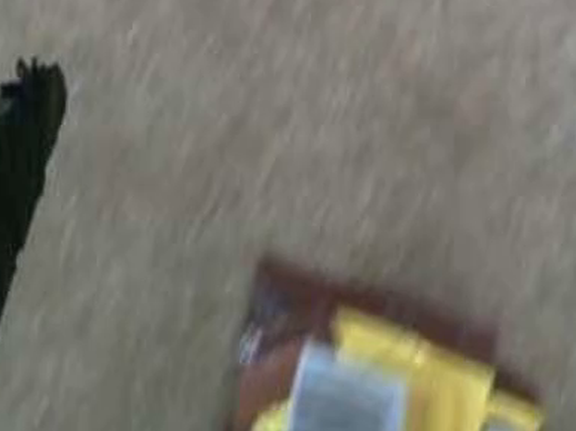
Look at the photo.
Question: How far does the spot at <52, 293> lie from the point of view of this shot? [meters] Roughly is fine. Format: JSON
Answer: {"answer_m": 0.18}

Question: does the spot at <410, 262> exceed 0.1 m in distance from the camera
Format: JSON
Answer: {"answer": true}

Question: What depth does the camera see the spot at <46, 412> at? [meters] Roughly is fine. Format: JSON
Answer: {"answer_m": 0.18}

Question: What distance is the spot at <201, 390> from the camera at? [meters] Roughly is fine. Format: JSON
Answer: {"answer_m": 0.18}

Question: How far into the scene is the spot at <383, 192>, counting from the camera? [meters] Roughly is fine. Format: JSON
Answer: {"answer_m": 0.20}

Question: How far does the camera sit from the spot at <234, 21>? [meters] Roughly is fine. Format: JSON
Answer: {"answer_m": 0.21}

